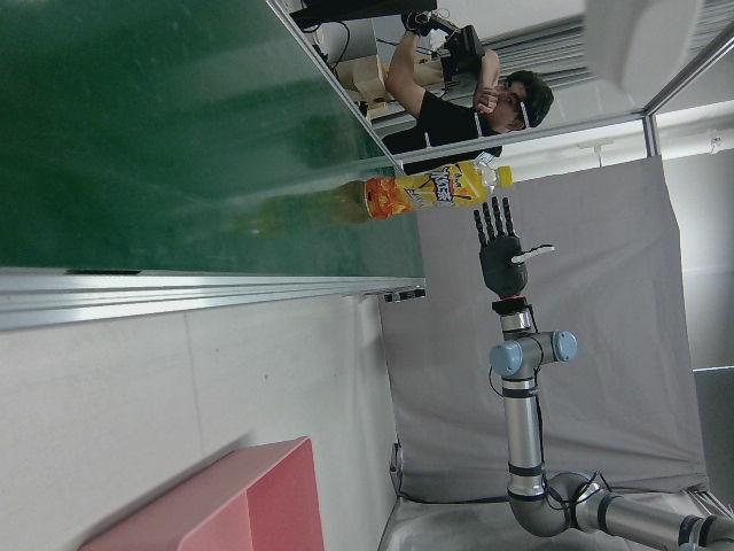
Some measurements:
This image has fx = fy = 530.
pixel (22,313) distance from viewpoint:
0.181 m
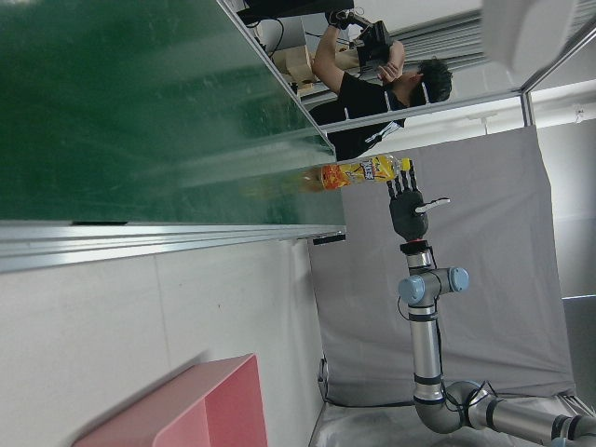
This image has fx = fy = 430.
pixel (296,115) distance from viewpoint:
0.889 m
